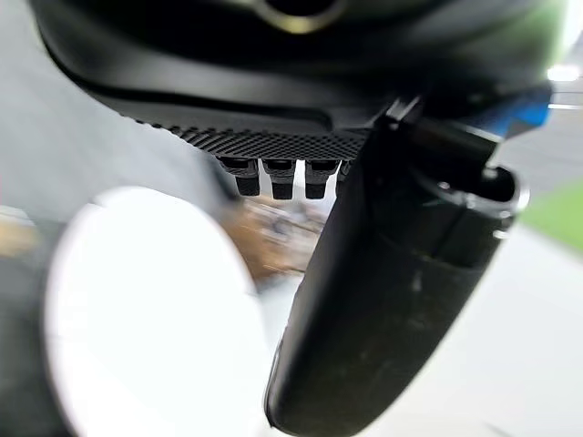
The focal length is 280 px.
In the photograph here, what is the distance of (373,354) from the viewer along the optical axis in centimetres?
6.2

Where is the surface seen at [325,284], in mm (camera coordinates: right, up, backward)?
(4, -12, -60)

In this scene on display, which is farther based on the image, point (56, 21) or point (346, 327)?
point (346, 327)

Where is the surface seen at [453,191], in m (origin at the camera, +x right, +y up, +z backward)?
(0.024, 0.006, -0.046)

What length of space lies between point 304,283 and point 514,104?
5.8 cm

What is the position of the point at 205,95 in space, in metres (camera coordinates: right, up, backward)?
(-0.018, 0.024, -0.050)

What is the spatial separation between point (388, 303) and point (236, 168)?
10.4 cm

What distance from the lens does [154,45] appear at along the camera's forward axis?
0.042 metres

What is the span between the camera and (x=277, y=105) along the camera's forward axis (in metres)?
0.050

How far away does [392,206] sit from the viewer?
1.86 inches

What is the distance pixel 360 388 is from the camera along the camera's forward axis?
7.3cm

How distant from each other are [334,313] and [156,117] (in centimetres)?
5.8

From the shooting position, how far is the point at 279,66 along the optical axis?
0.043m

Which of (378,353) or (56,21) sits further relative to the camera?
(378,353)

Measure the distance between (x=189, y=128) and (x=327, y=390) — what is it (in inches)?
3.03

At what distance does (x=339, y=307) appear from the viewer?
0.060 meters

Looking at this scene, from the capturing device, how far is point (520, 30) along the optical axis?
0.038 metres

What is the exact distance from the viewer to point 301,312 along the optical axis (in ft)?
0.238

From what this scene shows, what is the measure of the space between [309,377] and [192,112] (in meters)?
0.072

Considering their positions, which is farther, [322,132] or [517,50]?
[322,132]

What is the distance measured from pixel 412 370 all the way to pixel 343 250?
36 mm
